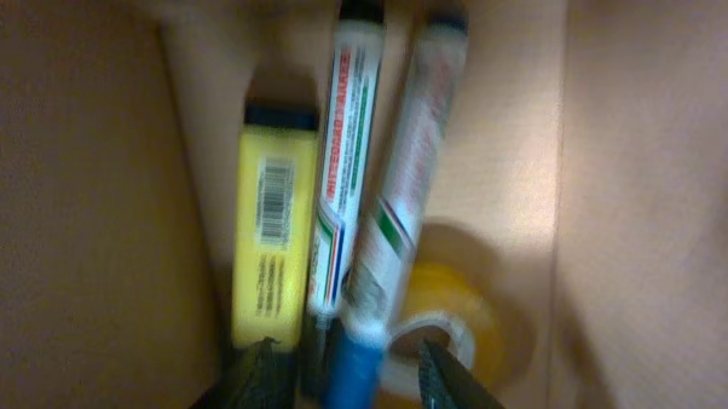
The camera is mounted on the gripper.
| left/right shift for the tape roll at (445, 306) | 0.033 metres right |
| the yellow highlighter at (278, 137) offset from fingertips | 0.022 metres left, 0.043 metres up, 0.049 metres forward |
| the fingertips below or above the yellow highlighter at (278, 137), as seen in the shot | below |
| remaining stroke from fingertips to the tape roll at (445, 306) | 0.040 metres |
